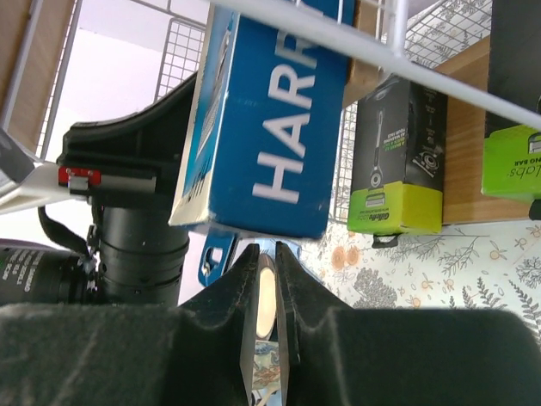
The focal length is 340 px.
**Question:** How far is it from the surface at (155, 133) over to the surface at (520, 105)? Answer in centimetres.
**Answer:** Estimated: 25.3 cm.

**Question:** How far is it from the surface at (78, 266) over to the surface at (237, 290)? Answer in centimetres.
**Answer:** Estimated: 17.4 cm.

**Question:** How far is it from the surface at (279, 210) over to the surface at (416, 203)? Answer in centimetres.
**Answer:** Estimated: 29.4 cm.

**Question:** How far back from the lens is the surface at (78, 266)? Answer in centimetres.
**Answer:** Roughly 22.0 cm.

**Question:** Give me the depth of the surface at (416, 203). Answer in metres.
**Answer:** The surface at (416, 203) sits about 0.341 m away.

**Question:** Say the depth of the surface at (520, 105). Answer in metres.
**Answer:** Approximately 0.241 m.

